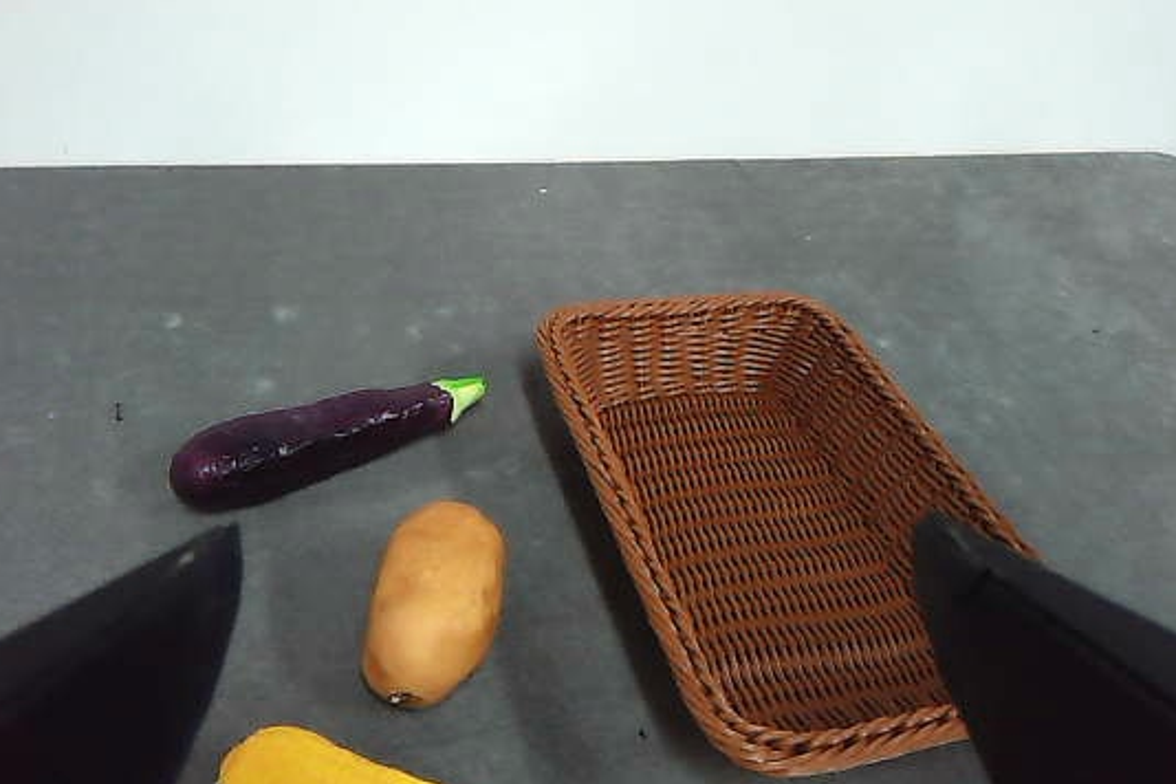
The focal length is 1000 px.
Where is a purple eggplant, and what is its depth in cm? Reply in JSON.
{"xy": [311, 437], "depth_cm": 51.0}
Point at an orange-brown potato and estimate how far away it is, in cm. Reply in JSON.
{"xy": [439, 602], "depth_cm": 41.3}
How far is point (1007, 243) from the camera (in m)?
0.88
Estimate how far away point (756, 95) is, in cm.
89.6
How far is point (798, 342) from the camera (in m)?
0.63
